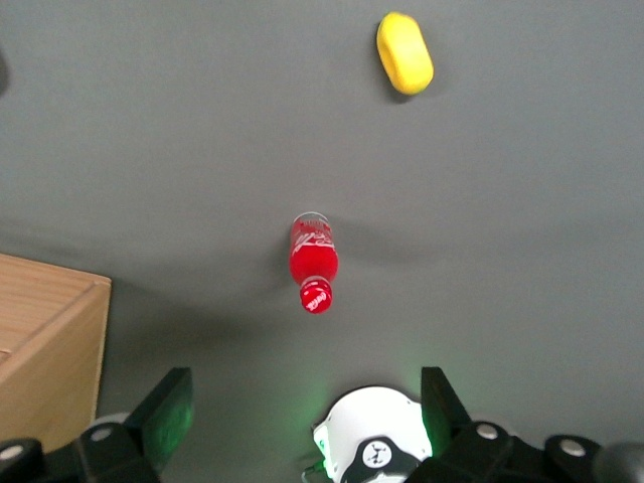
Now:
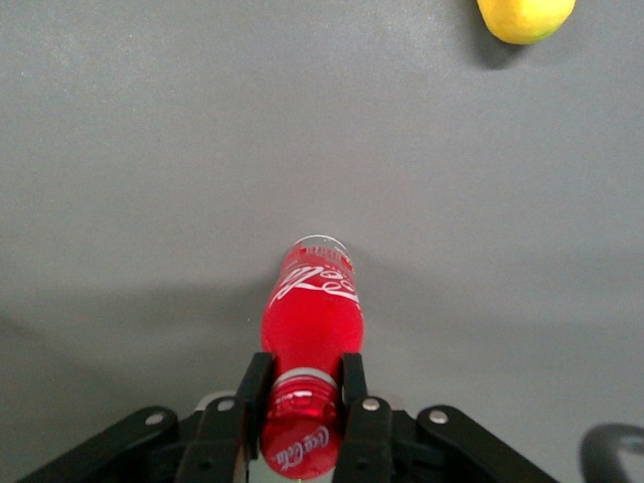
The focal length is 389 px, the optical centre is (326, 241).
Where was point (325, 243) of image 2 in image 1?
[313, 217]
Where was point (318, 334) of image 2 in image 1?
[320, 263]
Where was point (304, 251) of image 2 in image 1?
[302, 224]
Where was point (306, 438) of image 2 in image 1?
[318, 297]
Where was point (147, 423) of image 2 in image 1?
on the gripper
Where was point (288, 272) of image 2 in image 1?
[296, 237]
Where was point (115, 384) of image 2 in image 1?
[203, 314]
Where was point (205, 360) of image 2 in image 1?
[255, 292]
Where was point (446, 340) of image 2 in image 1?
[394, 261]
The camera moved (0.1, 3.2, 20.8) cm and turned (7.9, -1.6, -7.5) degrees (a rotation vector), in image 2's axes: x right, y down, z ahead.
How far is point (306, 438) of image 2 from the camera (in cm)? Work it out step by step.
In image 1: (318, 297)
Lens distortion: small
With the camera's turn undone = (318, 297) rotated by (-7.9, 1.6, 7.5) degrees = (318, 352)
Shift in y = 352 − 438 = -86 px
Pixels from centre = 352 − 241 = 111 px
Depth = (focal length × move down − pixels from centre × move ahead) ÷ shift = (389 × 3.2 − 111 × 20.8) ÷ (-86) = (1244.8 − 2308.8) ÷ (-86) = -1064 ÷ (-86) = 12.4 cm
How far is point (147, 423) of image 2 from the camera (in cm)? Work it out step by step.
In image 1: it moves with the camera, so can't triangulate
Depth by eye ≈ 10.0 cm
